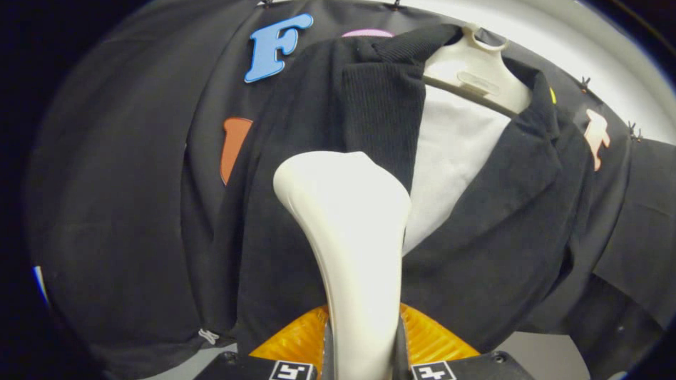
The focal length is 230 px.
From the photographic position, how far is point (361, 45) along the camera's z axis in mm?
183

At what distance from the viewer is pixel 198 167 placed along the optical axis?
2.325 ft

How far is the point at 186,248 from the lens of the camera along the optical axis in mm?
757

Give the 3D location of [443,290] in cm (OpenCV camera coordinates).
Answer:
(8.5, 9.4, 15.8)

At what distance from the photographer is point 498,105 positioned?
163 mm

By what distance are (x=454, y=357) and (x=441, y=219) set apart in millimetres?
119

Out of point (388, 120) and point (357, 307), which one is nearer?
point (357, 307)

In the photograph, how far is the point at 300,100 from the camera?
0.20m

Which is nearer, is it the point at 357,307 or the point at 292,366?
the point at 292,366

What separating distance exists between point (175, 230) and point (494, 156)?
0.94m

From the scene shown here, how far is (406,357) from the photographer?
6.6 cm

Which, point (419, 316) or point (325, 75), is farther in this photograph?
point (325, 75)

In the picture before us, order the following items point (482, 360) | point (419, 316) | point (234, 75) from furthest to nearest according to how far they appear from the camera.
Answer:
point (234, 75), point (419, 316), point (482, 360)

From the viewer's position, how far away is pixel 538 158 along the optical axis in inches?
5.48

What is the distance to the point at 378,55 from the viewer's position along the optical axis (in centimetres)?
16.7

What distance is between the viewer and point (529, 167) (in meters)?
0.14

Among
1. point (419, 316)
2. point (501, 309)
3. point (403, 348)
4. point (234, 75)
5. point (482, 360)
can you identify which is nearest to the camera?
point (482, 360)

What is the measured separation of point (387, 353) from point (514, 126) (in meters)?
0.21

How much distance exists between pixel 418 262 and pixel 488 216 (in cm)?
6.9

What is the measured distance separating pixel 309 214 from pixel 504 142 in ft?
0.54

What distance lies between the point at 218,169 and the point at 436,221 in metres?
0.77

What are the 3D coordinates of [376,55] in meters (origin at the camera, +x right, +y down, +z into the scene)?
(0.029, -0.140, 0.169)

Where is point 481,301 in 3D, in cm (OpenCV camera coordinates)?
(12.7, 11.4, 15.2)
